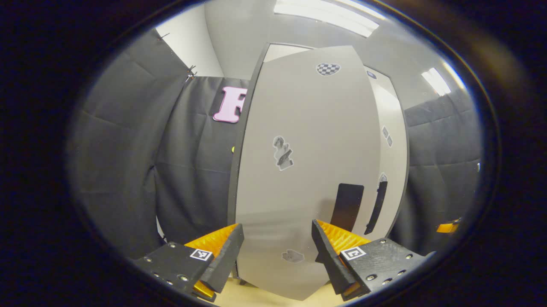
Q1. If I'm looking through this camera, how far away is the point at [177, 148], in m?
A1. 0.699m.

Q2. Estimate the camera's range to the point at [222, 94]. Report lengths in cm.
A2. 84.9cm.

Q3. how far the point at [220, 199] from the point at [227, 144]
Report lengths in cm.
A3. 38.3cm.

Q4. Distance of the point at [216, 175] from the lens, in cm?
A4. 74.9cm.

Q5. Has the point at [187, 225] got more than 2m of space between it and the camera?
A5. Nope.

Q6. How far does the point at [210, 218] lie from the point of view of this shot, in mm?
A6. 685mm.

